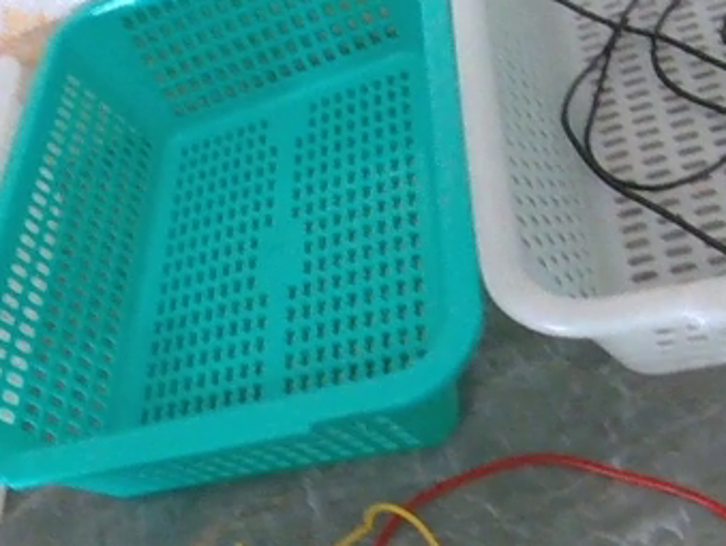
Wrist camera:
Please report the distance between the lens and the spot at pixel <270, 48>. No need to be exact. Its depth is about 56 centimeters.
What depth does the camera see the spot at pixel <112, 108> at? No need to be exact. Roughly 56 centimeters from the viewpoint.
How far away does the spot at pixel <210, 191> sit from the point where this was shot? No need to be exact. 55 centimeters.
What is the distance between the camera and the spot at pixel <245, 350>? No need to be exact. It's roughly 46 centimeters from the lens.
